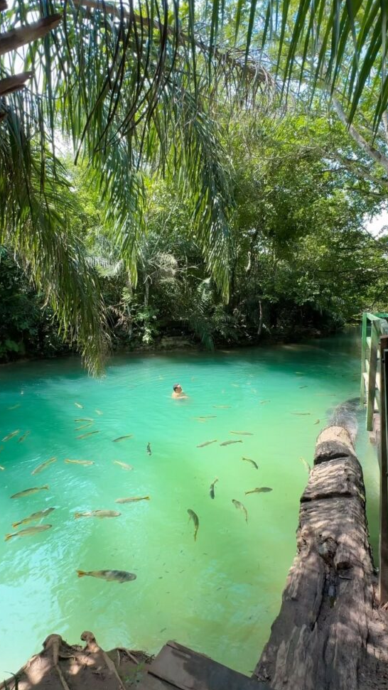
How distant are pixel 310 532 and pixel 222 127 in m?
4.78

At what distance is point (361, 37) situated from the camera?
97 centimetres

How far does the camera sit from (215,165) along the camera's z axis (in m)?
5.07

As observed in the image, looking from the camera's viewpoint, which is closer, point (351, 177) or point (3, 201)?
point (3, 201)

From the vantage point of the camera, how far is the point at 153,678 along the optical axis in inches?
41.9

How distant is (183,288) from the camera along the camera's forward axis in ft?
53.2

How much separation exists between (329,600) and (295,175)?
44.1 feet

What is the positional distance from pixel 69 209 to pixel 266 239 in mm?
13461

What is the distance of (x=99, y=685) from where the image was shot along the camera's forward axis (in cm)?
221

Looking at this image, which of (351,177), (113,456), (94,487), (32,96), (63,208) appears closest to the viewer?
(32,96)

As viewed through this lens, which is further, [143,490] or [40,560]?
[143,490]

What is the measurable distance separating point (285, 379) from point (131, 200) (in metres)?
8.23

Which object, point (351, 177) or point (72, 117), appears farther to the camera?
point (351, 177)

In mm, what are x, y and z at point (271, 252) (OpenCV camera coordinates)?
(3235, -3874, 18087)

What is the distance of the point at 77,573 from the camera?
12.7 feet

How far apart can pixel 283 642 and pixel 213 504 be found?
9.42 ft

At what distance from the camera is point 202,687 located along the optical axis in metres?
1.04

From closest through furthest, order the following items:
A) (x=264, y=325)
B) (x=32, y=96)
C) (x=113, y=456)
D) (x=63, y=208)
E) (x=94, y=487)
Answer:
(x=32, y=96) → (x=63, y=208) → (x=94, y=487) → (x=113, y=456) → (x=264, y=325)

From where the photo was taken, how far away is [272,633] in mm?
2362

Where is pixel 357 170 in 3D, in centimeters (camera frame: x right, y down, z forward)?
(392, -418, 1038)

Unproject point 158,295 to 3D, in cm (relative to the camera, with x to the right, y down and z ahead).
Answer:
(-138, -192, 1659)

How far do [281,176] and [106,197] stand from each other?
10.5m

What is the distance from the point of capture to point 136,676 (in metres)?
2.26
